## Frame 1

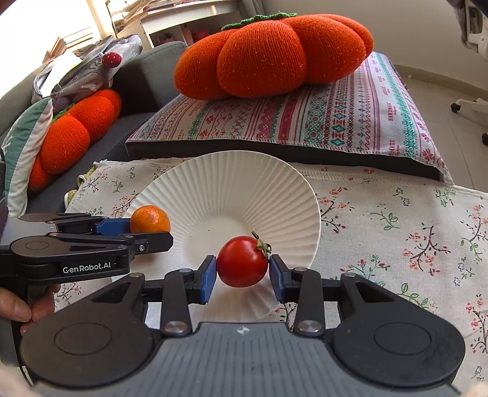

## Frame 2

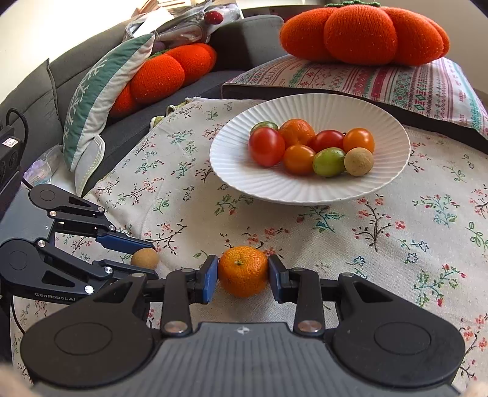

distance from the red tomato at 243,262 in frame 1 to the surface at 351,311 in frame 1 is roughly 8 cm
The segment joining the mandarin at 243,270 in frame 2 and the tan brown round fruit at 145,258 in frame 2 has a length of 11 cm.
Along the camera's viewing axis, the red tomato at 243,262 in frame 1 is 13 cm out.
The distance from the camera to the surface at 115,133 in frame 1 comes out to 50 cm.
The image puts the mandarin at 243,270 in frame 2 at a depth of 13 cm.
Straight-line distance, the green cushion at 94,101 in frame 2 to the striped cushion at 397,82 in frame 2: 59 cm.
